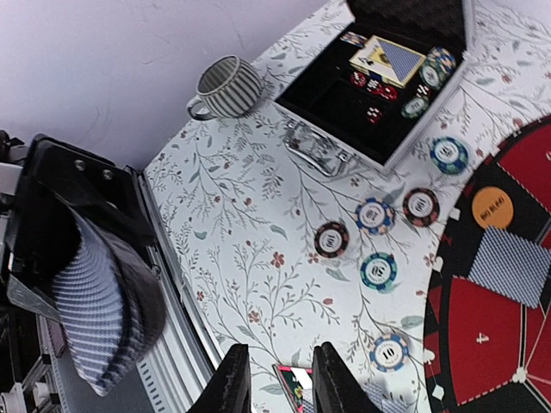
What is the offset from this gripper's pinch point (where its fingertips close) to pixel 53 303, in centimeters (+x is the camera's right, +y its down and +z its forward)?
(-11.7, -0.1, 2.3)

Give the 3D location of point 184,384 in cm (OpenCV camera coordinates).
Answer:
(-13.0, 25.3, 34.8)

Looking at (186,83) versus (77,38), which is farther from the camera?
(186,83)

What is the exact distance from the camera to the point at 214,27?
500 mm

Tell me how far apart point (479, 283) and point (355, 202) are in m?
0.168

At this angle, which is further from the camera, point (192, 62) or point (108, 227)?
point (192, 62)

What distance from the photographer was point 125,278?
8.7cm

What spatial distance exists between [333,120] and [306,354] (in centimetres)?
29.4

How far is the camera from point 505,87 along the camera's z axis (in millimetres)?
284

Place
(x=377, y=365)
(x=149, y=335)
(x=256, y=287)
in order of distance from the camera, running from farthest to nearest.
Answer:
(x=256, y=287), (x=377, y=365), (x=149, y=335)

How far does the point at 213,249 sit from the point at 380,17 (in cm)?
43.0

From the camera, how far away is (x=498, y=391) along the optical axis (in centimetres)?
18.8

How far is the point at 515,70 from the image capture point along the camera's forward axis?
11.10 inches

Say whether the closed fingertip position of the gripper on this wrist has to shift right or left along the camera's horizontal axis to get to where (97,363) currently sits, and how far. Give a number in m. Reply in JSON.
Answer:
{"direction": "left", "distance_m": 0.066}

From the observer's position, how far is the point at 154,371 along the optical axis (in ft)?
1.232

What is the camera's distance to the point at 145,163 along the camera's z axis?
0.630m

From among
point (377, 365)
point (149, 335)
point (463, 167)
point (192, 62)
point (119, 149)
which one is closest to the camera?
point (149, 335)

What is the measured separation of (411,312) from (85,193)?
0.294m

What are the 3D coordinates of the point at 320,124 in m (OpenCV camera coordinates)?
(0.055, -0.100, 0.354)

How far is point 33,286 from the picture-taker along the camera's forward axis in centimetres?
11.7

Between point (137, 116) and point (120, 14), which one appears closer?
point (120, 14)

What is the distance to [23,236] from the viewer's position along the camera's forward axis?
12.3 centimetres

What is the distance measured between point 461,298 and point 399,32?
35.8cm

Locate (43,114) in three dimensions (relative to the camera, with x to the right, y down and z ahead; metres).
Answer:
(-0.453, -0.177, 0.426)

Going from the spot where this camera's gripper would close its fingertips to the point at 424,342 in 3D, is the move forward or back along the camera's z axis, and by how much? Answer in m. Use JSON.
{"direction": "forward", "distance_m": 0.151}

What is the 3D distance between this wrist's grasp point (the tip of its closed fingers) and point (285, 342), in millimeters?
244

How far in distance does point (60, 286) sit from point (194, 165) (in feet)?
1.271
